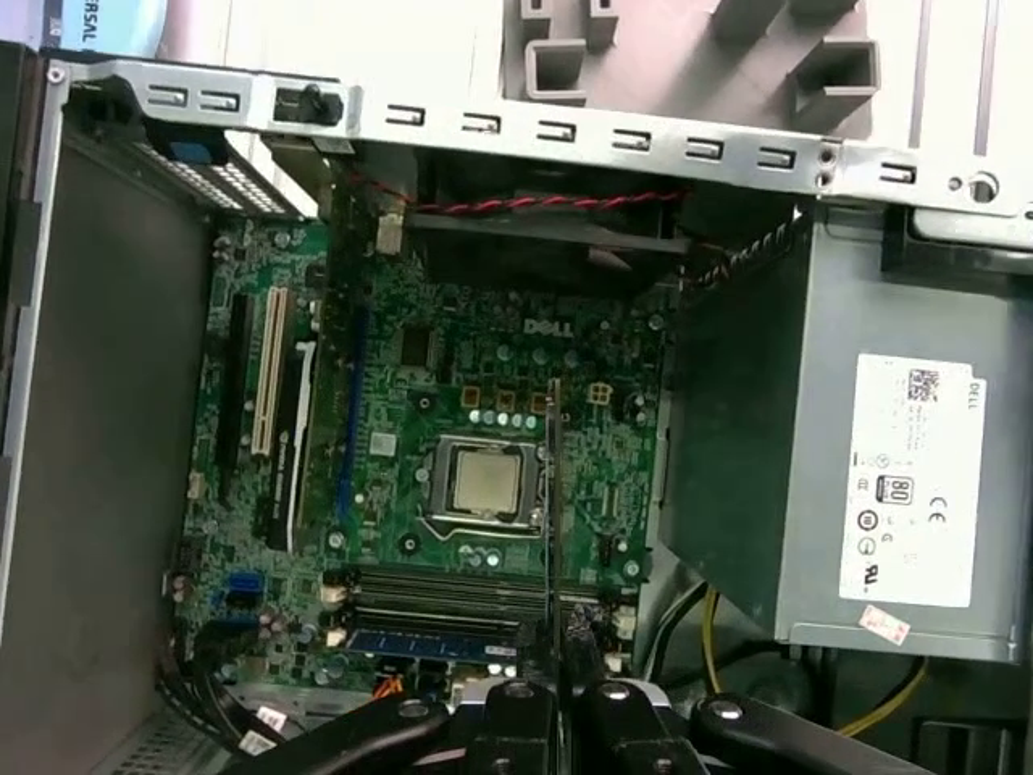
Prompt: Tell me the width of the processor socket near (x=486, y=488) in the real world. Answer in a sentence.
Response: The processor socket near (x=486, y=488) measures 56 mm across.

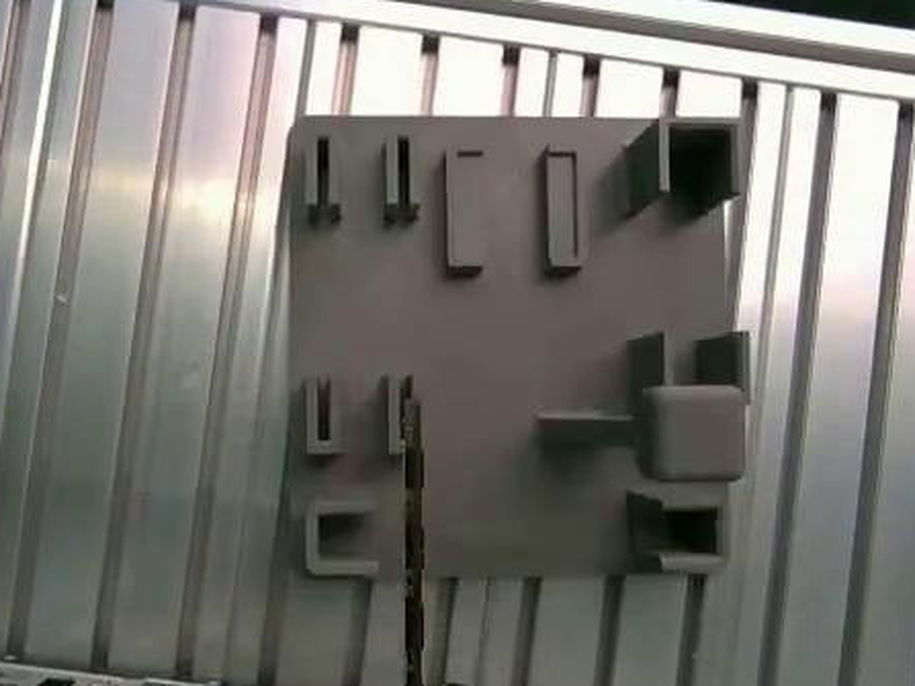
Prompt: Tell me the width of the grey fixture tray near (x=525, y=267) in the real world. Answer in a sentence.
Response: The grey fixture tray near (x=525, y=267) measures 200 mm across.

